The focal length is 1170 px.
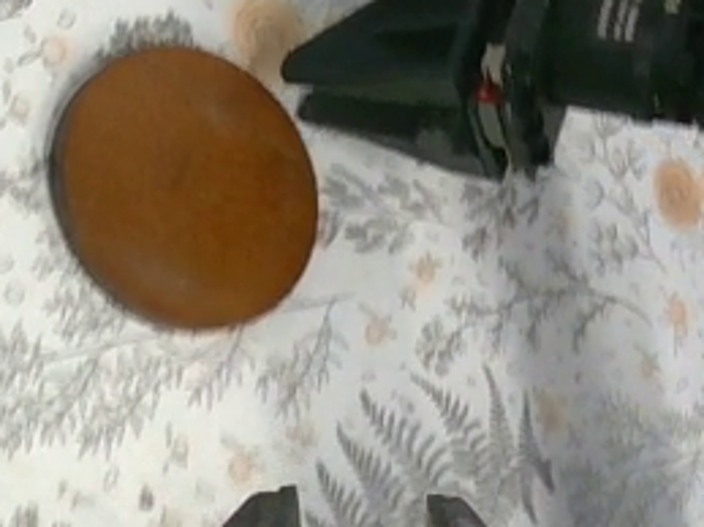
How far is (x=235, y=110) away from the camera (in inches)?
18.21

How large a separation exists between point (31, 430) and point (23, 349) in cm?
2.8

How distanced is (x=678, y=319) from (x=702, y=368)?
0.104 feet

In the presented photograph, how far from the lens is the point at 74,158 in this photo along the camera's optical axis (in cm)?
41.8

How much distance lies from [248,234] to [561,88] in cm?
13.0

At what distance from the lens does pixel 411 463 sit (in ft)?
1.626

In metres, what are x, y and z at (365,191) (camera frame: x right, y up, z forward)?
(0.006, 0.030, 0.508)

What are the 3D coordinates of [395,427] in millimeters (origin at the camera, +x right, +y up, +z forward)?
(19, -70, 494)

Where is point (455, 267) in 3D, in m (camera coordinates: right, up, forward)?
(0.047, -0.003, 0.531)

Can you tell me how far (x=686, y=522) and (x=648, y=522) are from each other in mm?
32

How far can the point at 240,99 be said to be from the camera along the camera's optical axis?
465 millimetres

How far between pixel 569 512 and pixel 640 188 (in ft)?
0.593

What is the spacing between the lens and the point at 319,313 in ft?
1.579

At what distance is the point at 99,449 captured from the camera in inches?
16.21

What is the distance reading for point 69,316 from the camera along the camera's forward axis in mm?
415

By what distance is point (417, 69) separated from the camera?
0.437 metres

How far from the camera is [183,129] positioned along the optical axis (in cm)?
44.6
